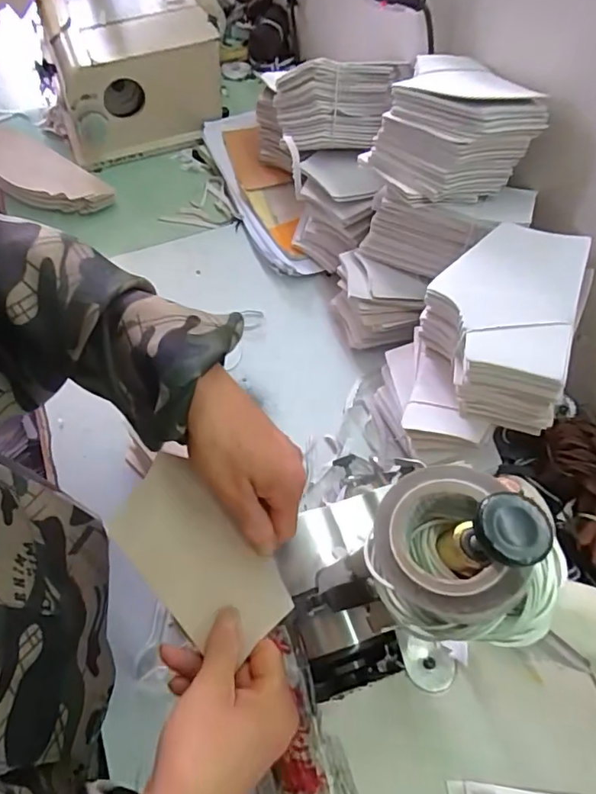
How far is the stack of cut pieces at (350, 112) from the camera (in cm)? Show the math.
Edge pixels: (279, 77), (408, 77)
Actual span ≈ 15.1 cm
Span in pixels = 408 − 279 = 129 px
Focal length ≈ 510 px
Distance from the camera = focal length × actual span ÷ span in pixels = 510 × 15.1 ÷ 129 = 59.7 cm
